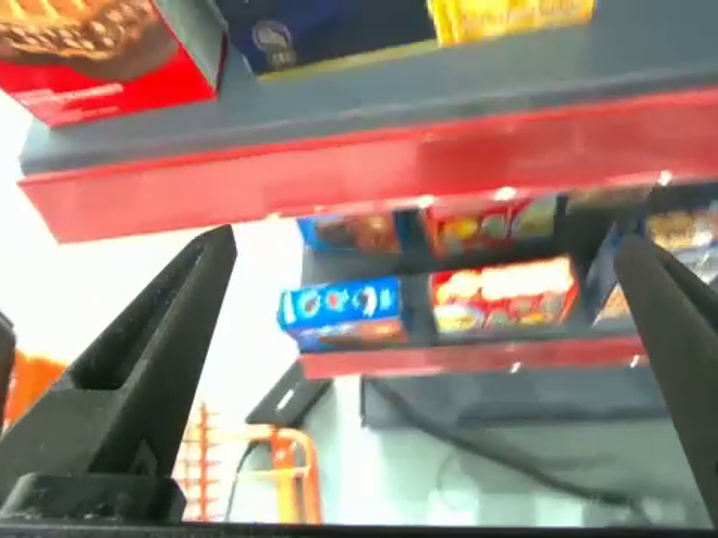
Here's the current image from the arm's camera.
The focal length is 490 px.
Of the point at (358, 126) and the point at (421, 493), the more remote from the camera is the point at (421, 493).
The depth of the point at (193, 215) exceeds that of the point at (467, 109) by six centimetres.
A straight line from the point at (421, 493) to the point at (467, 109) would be one hundred three centimetres long.
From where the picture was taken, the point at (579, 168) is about twenty-three centimetres away.
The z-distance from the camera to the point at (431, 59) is twenty-three centimetres.
